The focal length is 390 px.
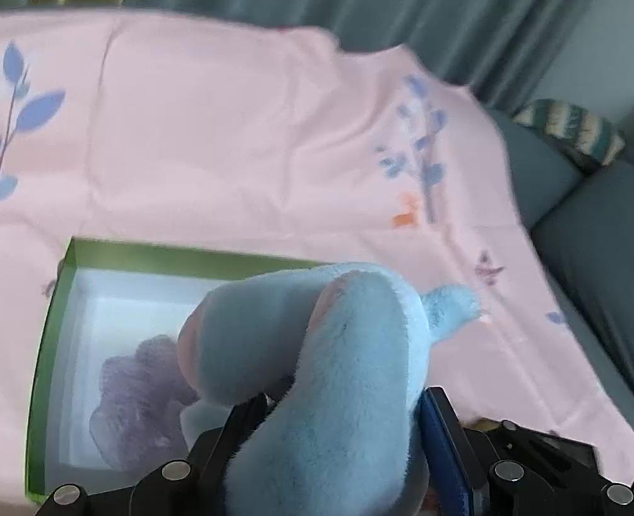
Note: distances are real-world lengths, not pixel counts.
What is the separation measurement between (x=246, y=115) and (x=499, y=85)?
1.06 m

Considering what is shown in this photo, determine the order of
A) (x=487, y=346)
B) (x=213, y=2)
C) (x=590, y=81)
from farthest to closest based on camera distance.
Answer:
(x=590, y=81), (x=213, y=2), (x=487, y=346)

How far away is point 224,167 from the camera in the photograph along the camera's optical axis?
1.523 ft

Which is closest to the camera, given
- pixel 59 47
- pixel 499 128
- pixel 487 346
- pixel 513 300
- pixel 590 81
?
pixel 59 47

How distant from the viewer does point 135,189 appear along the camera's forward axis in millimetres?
416

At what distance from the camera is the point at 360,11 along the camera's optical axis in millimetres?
854

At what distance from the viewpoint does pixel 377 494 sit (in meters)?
0.07

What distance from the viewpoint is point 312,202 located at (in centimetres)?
52.1

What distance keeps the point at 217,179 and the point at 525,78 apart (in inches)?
49.02

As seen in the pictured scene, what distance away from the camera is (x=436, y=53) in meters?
1.00

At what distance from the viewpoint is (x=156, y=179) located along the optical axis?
42.6cm

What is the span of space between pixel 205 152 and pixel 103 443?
1.121ft

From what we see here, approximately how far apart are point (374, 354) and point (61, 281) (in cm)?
25.3

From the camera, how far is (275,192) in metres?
0.50

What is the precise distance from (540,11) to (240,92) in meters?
1.15

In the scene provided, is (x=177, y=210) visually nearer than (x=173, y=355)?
No

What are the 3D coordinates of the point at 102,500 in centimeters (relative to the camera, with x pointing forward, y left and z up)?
(6.4, 4.9, -5.1)

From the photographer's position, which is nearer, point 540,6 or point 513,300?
point 513,300

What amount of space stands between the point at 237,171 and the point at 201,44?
175 mm

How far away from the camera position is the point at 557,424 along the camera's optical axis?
408 mm

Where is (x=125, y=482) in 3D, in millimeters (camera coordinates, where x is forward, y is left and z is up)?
(210, 134, -148)

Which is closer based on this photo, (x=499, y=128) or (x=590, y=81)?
(x=499, y=128)

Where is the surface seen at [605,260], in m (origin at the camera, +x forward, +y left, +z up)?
(0.677, -0.624, 0.011)
